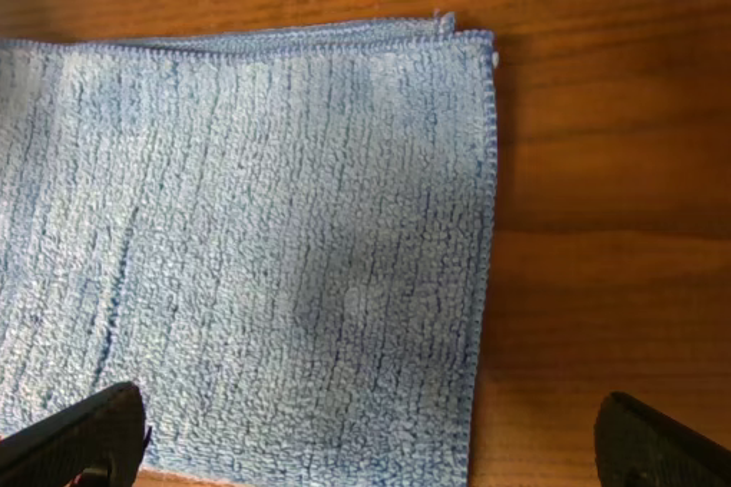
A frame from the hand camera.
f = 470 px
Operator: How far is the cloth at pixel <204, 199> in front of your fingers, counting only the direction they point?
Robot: Roughly 9.0 centimetres
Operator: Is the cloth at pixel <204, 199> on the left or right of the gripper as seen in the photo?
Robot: Left
